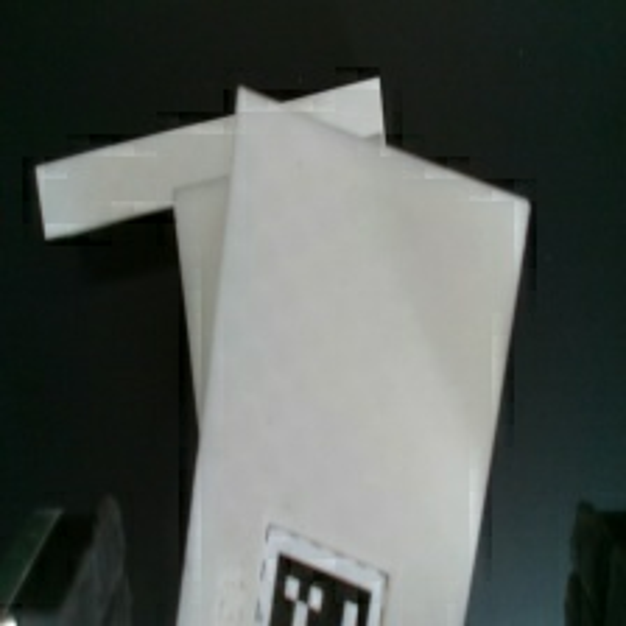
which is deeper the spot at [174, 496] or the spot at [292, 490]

The spot at [174, 496]

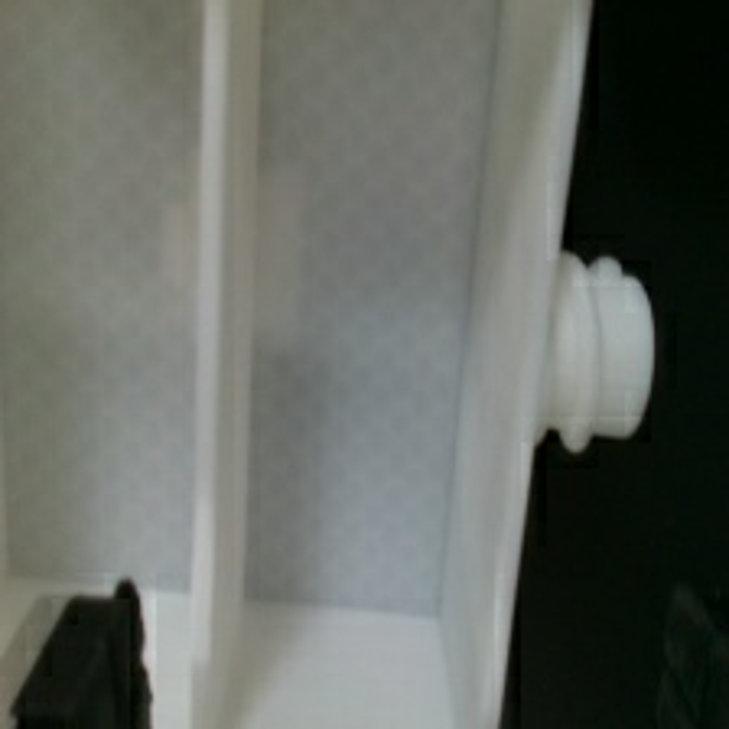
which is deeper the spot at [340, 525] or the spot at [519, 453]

The spot at [340, 525]

